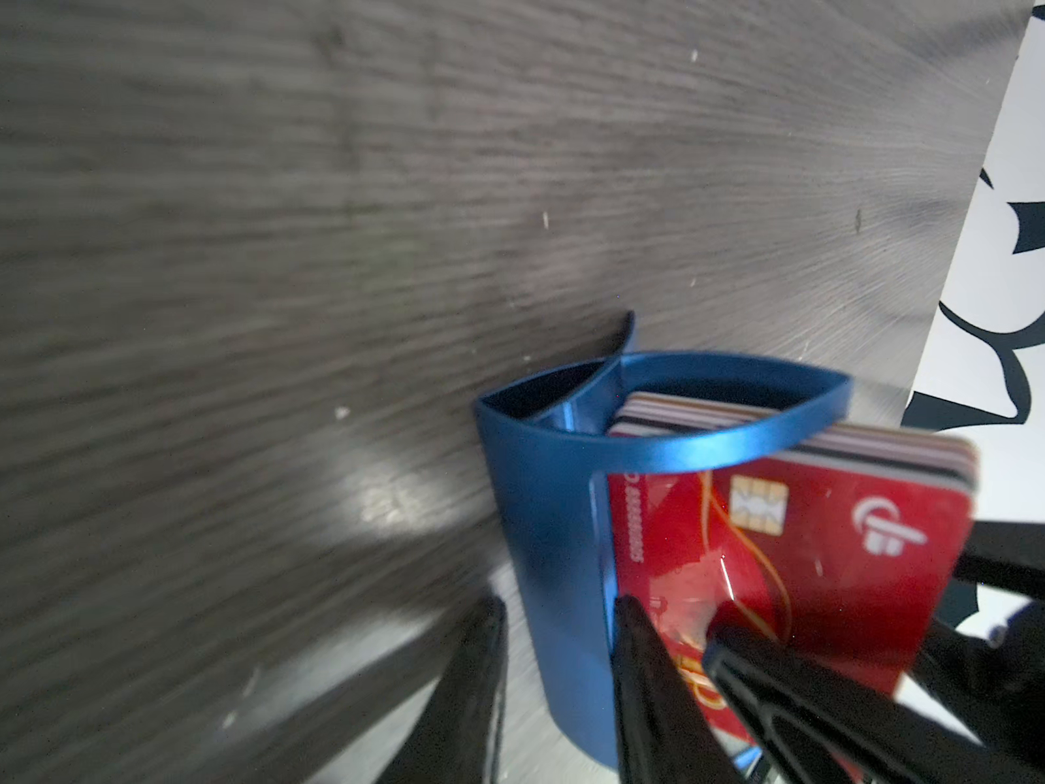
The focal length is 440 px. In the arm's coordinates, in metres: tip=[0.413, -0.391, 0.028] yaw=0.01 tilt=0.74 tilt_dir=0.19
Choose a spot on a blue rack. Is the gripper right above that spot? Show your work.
Blue rack: pixel (544, 528)
Where the gripper would land: (544, 632)
Error right in the picture ≈ -0.003 m
Error up in the picture ≈ 0.029 m
Picture right, in the arm's axes = (cos(yaw), sin(yaw)) = (cos(0.01), sin(0.01)) = (1.000, 0.010)
Picture up, in the arm's axes = (-sin(yaw), cos(yaw)) = (-0.010, 1.000)
Move = error right · picture right + error up · picture up = -0.003 · (1.000, 0.010) + 0.029 · (-0.010, 1.000) = (-0.003, 0.029) m
Goal = tip + move = (0.413, -0.391) + (-0.003, 0.029) = (0.410, -0.362) m
Length of the move = √((-0.003)² + 0.029²) = 0.029 m
Lined up (within 0.02 m)? 0.029 ≥ 0.02, so no
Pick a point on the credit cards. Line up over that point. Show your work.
Credit cards: pixel (814, 544)
Where the gripper would land: (544, 632)
Error right in the picture ≈ 0.026 m
Error up in the picture ≈ 0.031 m
Picture right, in the arm's axes = (cos(yaw), sin(yaw)) = (cos(0.01), sin(0.01)) = (1.000, 0.010)
Picture up, in the arm's axes = (-sin(yaw), cos(yaw)) = (-0.010, 1.000)
Move = error right · picture right + error up · picture up = 0.026 · (1.000, 0.010) + 0.031 · (-0.010, 1.000) = (0.026, 0.031) m
Goal = tip + move = (0.413, -0.391) + (0.026, 0.031) = (0.439, -0.360) m
Length of the move = √(0.026² + 0.031²) = 0.040 m
Lined up before moving (within 0.02 m)? 0.040 ≥ 0.02, so no
